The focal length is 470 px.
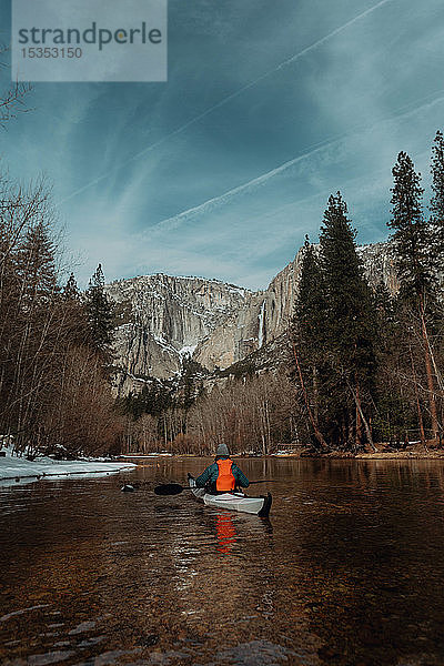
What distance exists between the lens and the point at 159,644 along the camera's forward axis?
3582 millimetres

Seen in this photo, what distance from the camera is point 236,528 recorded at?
8562 mm

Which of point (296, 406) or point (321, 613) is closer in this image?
point (321, 613)

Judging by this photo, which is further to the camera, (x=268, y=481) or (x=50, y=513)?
(x=268, y=481)

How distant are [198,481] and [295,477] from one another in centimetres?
826

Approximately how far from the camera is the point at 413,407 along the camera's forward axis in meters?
37.2

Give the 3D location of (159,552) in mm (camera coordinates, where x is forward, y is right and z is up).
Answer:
(6652, -885, -3092)

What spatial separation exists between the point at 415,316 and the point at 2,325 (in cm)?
2257

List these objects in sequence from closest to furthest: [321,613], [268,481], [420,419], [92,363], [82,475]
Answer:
[321,613], [268,481], [82,475], [420,419], [92,363]

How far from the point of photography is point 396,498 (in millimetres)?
11273

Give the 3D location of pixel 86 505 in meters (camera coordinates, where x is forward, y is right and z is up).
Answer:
(11.64, -3.36, -4.26)

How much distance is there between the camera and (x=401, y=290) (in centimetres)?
3353

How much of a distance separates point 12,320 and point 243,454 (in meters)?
53.9

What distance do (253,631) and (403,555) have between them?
3.13 m

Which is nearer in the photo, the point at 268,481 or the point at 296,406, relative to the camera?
the point at 268,481

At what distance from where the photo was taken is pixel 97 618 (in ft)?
13.6

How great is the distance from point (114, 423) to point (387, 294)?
3467 centimetres

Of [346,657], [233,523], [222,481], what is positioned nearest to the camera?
[346,657]

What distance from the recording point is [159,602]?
4551mm

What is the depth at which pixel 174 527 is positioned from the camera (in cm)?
875

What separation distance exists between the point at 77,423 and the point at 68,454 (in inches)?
80.9

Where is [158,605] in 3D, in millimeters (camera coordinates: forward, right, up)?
(4457, -603, -2575)

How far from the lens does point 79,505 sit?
1162 cm
